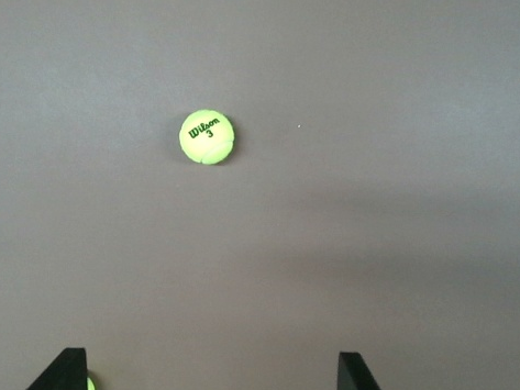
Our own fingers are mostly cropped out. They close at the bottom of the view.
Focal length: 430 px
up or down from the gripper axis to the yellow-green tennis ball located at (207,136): Up.
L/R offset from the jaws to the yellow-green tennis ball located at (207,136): Left by 3.0 cm.
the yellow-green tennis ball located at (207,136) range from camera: 51.7 cm.
